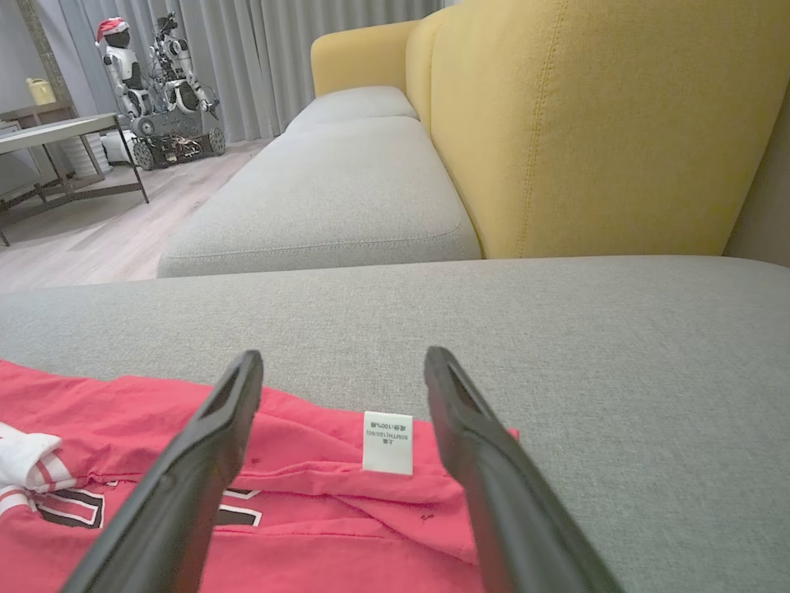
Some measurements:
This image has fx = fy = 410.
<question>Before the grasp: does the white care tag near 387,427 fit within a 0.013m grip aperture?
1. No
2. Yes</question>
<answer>1</answer>
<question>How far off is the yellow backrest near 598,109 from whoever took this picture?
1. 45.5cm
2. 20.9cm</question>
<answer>1</answer>
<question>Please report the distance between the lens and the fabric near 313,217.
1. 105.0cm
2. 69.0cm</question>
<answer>2</answer>
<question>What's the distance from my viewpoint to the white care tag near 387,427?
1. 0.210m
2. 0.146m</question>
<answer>1</answer>
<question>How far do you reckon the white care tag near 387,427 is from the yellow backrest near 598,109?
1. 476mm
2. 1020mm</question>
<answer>1</answer>
